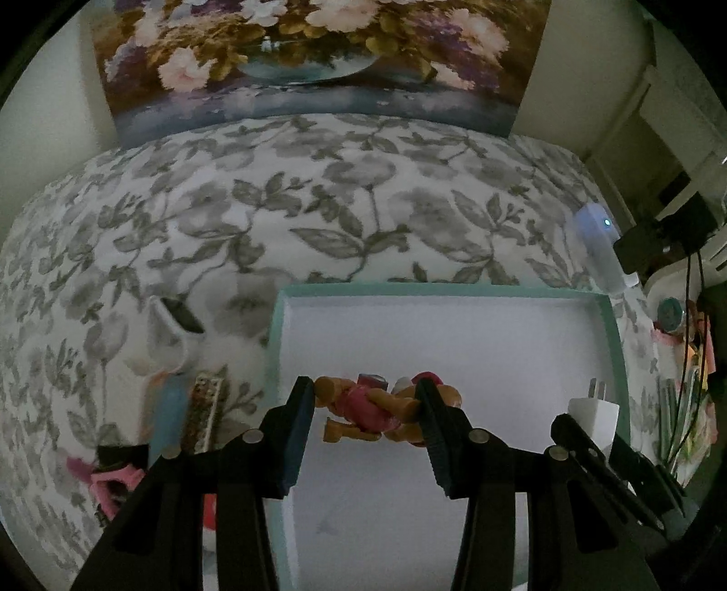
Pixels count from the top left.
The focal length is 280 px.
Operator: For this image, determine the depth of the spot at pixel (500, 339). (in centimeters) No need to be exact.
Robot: ~19cm
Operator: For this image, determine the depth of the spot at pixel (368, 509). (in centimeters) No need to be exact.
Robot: ~15cm
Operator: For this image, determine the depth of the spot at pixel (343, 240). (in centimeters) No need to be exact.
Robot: ~22cm
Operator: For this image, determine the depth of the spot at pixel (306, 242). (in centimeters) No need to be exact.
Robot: ~21cm
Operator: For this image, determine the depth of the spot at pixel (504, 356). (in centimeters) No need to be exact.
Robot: ~19cm
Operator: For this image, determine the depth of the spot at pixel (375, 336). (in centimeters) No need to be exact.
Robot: ~19cm
